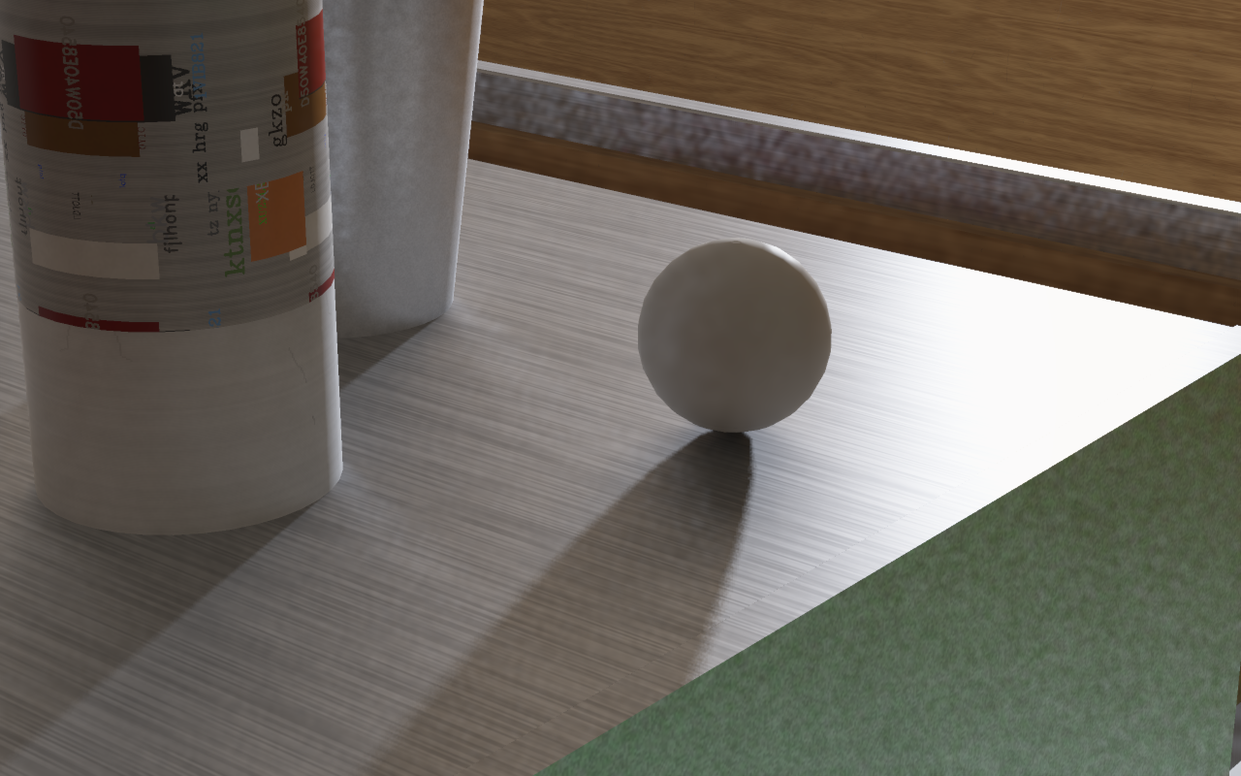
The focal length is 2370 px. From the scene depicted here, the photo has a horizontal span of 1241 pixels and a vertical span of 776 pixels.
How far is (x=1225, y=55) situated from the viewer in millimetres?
3524

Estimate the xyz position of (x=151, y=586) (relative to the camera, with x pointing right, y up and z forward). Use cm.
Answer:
(-8.3, -3.5, 42.1)

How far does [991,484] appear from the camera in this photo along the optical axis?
0.463 meters

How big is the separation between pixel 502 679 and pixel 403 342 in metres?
0.168

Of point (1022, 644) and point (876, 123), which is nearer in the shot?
point (1022, 644)

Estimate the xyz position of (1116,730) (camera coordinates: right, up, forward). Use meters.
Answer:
(0.110, -0.076, 0.527)

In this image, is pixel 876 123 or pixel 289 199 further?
pixel 876 123

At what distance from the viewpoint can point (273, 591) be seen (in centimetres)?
41.9

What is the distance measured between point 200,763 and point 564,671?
6.3 centimetres

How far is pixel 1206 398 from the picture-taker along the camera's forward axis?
525 millimetres

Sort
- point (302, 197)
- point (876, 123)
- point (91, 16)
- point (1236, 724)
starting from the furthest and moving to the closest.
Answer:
point (876, 123) → point (1236, 724) → point (302, 197) → point (91, 16)

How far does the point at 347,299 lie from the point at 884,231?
0.257 m

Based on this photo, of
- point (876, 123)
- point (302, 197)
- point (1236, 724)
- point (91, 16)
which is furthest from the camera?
point (876, 123)

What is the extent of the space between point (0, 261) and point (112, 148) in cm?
19.7

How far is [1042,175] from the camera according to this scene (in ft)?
2.362

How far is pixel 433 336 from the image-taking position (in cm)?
54.7

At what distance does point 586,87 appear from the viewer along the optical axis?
827 mm

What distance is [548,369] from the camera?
0.526 metres

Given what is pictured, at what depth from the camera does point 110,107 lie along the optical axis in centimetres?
41.4

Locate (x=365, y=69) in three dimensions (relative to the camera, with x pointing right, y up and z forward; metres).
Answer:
(-0.056, 0.069, 0.518)

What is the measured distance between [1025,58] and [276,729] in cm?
350.4

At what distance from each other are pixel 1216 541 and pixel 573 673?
21.5 cm
